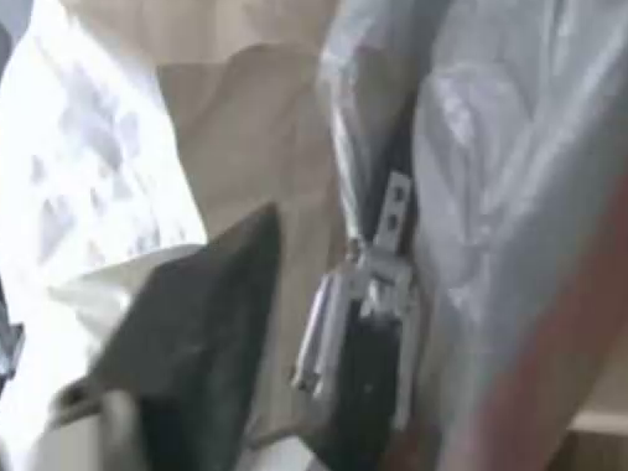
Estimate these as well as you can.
> Any idea how far point (x=72, y=206) is from point (x=187, y=124)? In centimeters, please. Leave out the unit.
8.6
> How far does the camera sit from point (x=65, y=159)? In centimeters, please. Leave out the unit.
42.4
> Is point (x=292, y=84) more remote from the camera than point (x=45, y=138)? Write 1 for yes and 0 for no.
1
> Kindly provide the distance between point (x=65, y=159) and point (x=292, y=84). In centimeters, please. Leave out the unit.
17.2
> From the camera, how far is point (x=125, y=189)? In centimeters, please. Leave out the unit.
43.0
